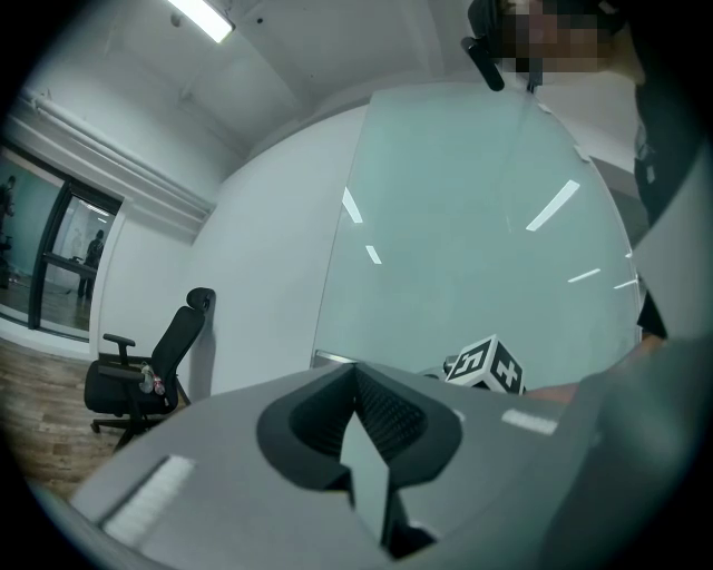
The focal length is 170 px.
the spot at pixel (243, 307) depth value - 742 mm.
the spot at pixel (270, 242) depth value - 768 mm.
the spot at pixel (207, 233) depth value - 1392 mm.
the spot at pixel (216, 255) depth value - 1087 mm.
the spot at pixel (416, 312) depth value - 321 mm.
